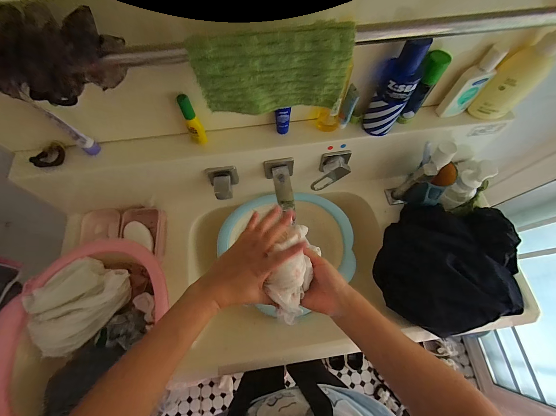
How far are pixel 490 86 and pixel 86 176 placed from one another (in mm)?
803

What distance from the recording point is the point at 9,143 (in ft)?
1.447

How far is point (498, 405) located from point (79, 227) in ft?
5.813

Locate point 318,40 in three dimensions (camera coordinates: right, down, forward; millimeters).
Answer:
(43, -177, 255)

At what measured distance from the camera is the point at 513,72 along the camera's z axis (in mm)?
398

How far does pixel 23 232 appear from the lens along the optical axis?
75.0 centimetres

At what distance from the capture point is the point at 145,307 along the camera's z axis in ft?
1.433

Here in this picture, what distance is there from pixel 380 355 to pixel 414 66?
0.410m

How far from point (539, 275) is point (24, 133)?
175.3 cm

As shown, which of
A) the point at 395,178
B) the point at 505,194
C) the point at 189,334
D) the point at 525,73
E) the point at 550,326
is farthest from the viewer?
the point at 550,326

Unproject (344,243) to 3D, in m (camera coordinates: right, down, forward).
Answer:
(0.158, 0.085, 0.579)

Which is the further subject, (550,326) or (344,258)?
(550,326)

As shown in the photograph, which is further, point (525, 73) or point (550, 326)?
point (550, 326)

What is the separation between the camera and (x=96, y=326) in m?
0.417

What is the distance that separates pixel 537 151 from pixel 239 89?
107.7 cm

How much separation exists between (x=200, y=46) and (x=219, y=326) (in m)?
0.659

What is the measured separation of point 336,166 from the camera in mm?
489

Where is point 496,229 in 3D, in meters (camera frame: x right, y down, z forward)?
(0.444, 0.043, 0.492)

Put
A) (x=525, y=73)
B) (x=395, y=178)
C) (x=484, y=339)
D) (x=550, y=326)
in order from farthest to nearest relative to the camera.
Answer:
(x=550, y=326)
(x=484, y=339)
(x=395, y=178)
(x=525, y=73)

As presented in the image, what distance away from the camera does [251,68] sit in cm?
27.3

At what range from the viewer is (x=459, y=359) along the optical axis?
1195mm

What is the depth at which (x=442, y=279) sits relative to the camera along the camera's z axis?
1.532 feet

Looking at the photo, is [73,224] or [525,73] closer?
[525,73]
